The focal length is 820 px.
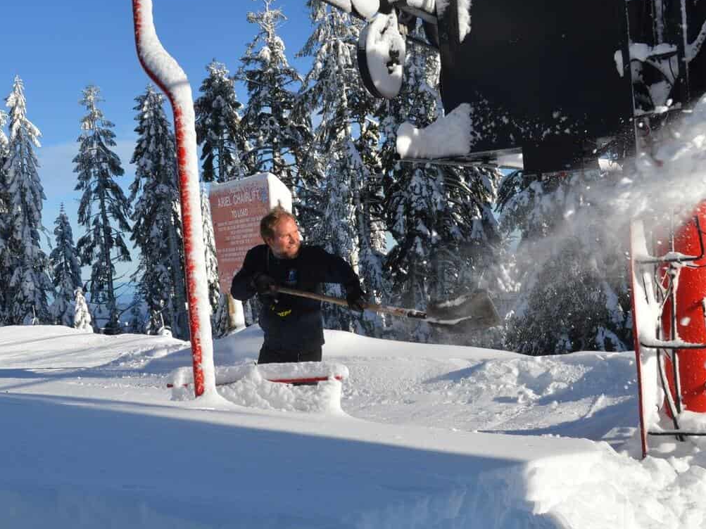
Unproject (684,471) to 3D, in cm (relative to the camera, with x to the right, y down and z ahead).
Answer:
(171, 108, 433)

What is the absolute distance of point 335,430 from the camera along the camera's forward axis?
338cm

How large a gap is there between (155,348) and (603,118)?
8527 millimetres

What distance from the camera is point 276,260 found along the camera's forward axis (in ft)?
18.7

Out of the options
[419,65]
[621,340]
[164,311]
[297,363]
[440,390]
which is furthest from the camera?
[164,311]

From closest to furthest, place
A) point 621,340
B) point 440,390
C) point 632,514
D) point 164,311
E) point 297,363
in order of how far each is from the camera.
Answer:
point 632,514 → point 297,363 → point 440,390 → point 621,340 → point 164,311

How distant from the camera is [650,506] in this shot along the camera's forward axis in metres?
3.60

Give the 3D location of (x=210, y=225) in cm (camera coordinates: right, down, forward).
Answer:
(-604, -164, 3461)

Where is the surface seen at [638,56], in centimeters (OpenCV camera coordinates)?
(160, -117, 482)

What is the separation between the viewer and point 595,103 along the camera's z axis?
17.6 ft

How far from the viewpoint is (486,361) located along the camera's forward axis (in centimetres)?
846

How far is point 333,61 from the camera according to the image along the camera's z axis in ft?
80.1

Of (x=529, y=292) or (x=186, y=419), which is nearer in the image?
(x=186, y=419)

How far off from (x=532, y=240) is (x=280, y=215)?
1515 cm

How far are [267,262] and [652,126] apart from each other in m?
2.59

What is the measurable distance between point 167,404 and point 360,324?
1942cm

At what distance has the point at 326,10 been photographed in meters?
25.0

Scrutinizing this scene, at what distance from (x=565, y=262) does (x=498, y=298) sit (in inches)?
77.4

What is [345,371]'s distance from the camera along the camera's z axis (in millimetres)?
4684

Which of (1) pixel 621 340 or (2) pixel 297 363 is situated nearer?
(2) pixel 297 363

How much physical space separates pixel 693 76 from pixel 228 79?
27.3 metres

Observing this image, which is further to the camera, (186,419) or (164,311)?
(164,311)

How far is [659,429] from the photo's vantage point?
16.4 feet
